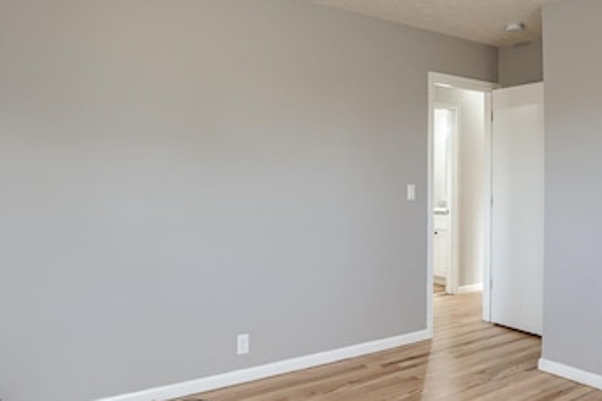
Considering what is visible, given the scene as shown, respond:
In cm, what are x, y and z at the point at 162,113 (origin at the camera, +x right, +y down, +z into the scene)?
(-81, -53, 332)

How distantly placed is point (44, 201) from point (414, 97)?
2773 mm

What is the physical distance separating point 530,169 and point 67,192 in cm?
356

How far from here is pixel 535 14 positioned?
3.81 m

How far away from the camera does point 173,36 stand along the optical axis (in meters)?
3.34

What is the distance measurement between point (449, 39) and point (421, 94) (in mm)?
597

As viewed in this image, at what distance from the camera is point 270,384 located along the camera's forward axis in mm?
3588

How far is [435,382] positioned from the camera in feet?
11.5

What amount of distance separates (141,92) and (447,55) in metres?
2.60

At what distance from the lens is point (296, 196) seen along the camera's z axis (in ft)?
12.5

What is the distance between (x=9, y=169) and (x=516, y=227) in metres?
3.85

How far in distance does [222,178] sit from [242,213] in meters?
0.27

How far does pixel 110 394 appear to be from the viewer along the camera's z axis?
10.5 ft

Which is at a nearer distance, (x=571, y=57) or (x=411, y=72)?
(x=571, y=57)

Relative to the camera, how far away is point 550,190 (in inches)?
142

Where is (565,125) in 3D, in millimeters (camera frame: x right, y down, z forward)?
(1807, -509, 3480)

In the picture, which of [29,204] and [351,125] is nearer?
[29,204]

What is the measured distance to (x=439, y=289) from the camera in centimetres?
659

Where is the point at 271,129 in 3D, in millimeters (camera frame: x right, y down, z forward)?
(-183, -487, 3689)

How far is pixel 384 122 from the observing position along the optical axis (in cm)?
418
